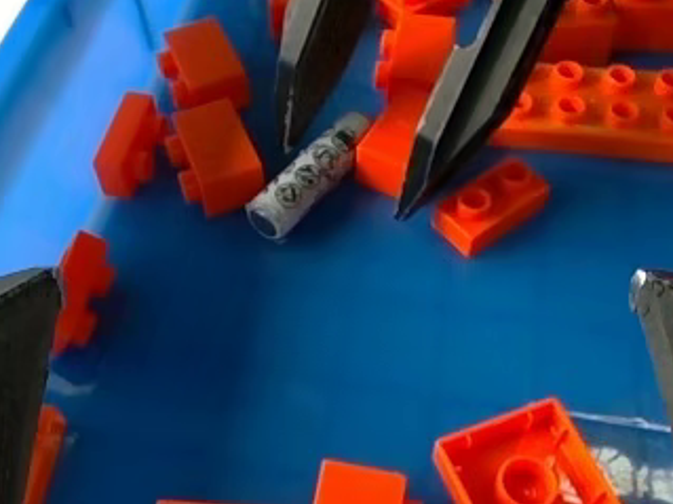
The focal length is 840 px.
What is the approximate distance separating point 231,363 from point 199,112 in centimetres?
7.5

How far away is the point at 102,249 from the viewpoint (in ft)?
0.70

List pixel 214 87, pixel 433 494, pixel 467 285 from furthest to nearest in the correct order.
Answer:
pixel 214 87 → pixel 467 285 → pixel 433 494

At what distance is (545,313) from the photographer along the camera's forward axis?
215mm

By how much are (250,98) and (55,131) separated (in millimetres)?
71

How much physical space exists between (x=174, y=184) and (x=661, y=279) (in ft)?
0.54

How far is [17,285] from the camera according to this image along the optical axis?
84mm

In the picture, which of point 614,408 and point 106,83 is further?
point 106,83

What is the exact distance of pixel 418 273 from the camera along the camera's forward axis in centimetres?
22.2

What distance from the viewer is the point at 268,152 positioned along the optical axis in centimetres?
24.7

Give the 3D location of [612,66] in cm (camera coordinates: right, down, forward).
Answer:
(8.1, -5.5, 25.0)

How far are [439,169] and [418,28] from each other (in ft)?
0.20

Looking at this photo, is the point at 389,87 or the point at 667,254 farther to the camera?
the point at 389,87

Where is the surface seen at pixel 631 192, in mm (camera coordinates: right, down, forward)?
(81, -16, 237)

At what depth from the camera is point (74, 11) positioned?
21.0 centimetres

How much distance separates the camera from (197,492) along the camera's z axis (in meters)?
0.19

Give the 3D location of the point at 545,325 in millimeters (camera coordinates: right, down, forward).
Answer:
(52, 19, 213)

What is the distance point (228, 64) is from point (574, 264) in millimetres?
114

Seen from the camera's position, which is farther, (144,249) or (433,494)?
(144,249)

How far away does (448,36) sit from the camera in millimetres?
257

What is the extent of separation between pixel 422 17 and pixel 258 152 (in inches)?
2.68

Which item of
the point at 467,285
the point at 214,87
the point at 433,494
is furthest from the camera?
the point at 214,87

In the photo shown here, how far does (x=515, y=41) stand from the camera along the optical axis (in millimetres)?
200
